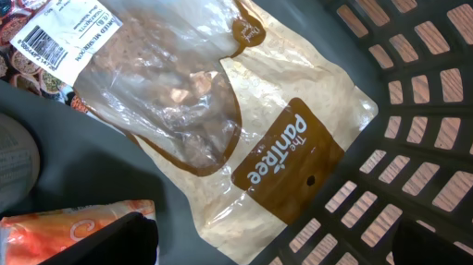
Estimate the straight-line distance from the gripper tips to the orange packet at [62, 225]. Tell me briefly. 128 mm in a straight line.
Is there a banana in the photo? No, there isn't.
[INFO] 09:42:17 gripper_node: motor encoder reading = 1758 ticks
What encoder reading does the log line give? 1758 ticks
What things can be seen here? A dark slatted basket, a brown and clear plastic bag, an orange packet, a round greyish object at the left edge and part of another printed package
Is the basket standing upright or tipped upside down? The basket is standing upright, with its inside facing the camera.
